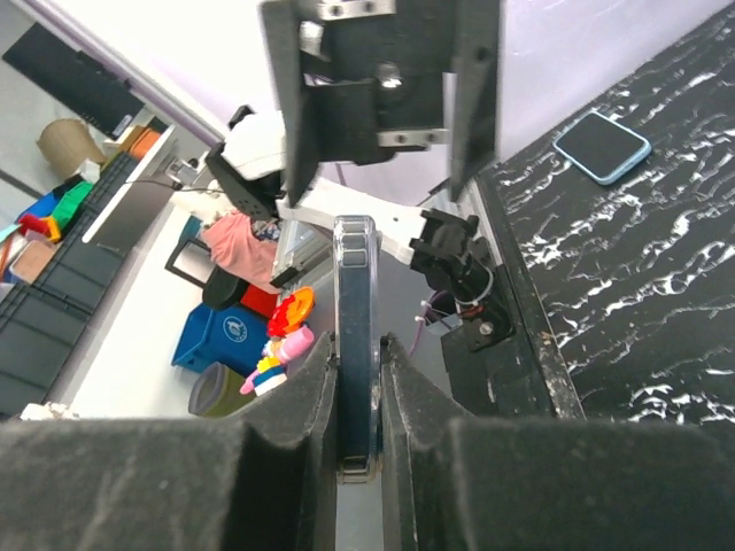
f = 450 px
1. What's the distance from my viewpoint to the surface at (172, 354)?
245.8 centimeters.
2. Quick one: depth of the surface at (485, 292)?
62.5 centimeters.
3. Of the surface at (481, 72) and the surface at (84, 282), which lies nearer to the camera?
The surface at (481, 72).
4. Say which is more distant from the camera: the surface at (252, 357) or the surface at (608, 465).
The surface at (252, 357).
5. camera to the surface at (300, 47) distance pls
25.7 centimeters.
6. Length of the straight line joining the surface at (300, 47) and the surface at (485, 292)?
44.6 centimeters.
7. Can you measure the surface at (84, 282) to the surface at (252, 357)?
91.1 centimeters.
